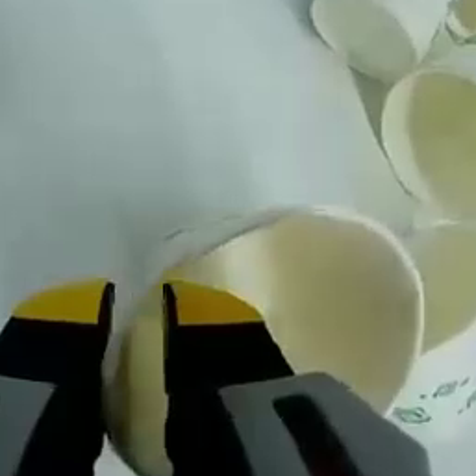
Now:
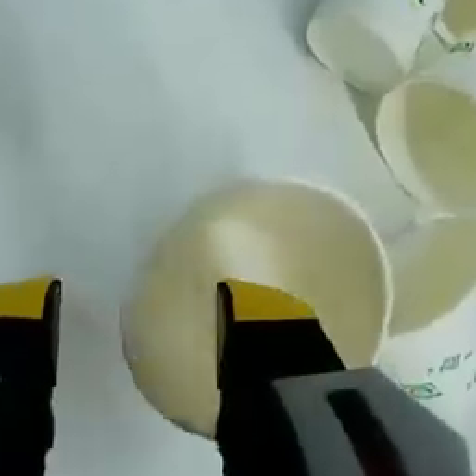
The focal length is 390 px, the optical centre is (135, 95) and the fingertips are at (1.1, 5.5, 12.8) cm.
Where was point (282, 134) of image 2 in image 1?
[277, 120]
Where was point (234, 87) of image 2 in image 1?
[226, 65]
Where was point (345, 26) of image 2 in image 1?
[355, 4]
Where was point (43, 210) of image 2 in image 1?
[10, 195]
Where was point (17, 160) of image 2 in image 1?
out of view
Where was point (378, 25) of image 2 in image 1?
[393, 3]
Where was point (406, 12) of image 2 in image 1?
out of view
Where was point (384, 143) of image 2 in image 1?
[388, 138]
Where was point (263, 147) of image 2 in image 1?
[262, 135]
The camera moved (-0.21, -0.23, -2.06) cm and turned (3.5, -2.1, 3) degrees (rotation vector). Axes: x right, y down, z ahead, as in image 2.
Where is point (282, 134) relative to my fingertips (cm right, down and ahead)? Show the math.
Same point in image 1: (277, 120)
Lens distortion: too large to triangulate
Depth ≈ 17.8 cm
Right of the camera ≈ 7.1 cm
Down from the camera ≈ 1.9 cm
Offset = (right, down, depth) - fingertips = (7.1, 1.9, 17.8) - (1.1, 5.5, 12.8) = (6.0, -3.6, 5.0) cm
Would closing now pinch that exact spot? no
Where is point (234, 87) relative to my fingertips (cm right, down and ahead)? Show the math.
Same point in image 1: (226, 65)
Lens distortion: small
Corrected for the turn = (226, 65) rotated by (-3.5, 2.1, -3) degrees = (240, 84)
Parallax in x = 240 - 234 = 6 px, too small to triangulate
Depth ≈ 18.7 cm
Right of the camera ≈ 4.9 cm
Down from the camera ≈ -0.4 cm
Offset = (right, down, depth) - fingertips = (4.9, -0.4, 18.7) - (1.1, 5.5, 12.8) = (3.8, -5.9, 5.9) cm
Would closing now pinch that exact spot? no
